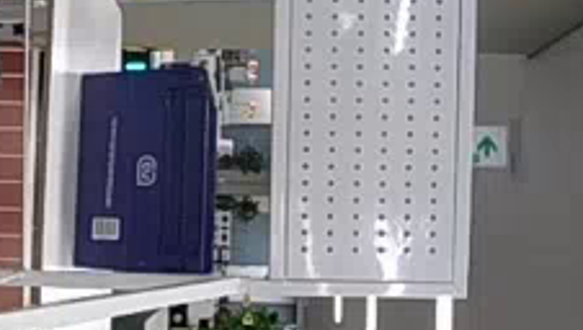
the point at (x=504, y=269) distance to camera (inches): 128
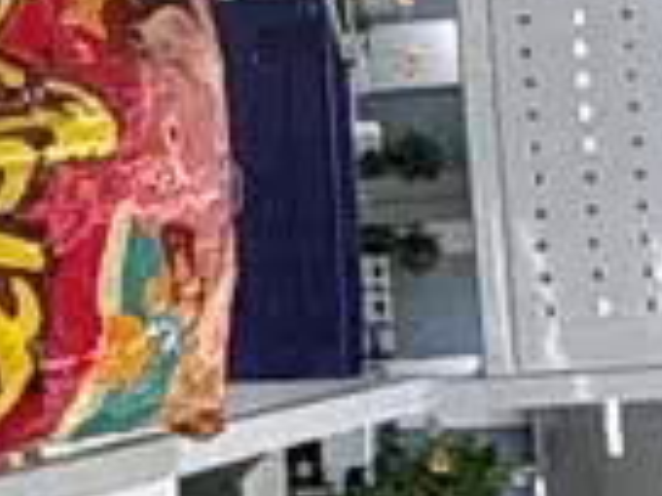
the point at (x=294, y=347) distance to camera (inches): 53
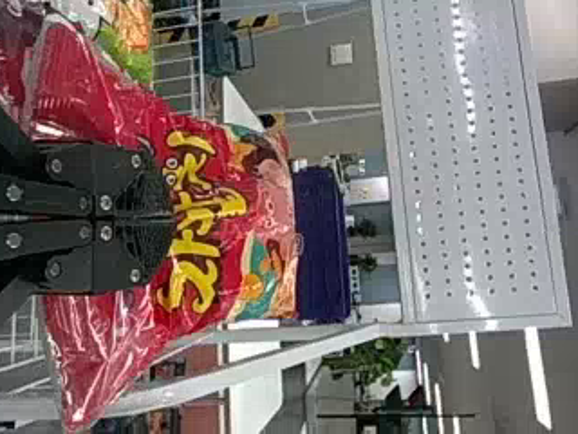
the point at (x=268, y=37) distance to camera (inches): 96
